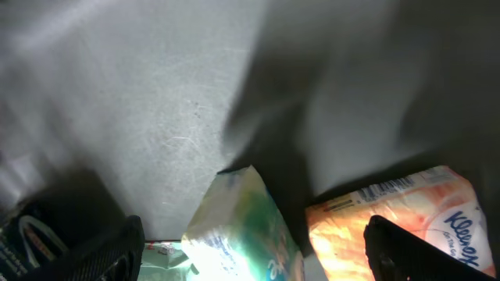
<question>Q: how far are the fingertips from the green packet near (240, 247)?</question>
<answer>0.7cm</answer>
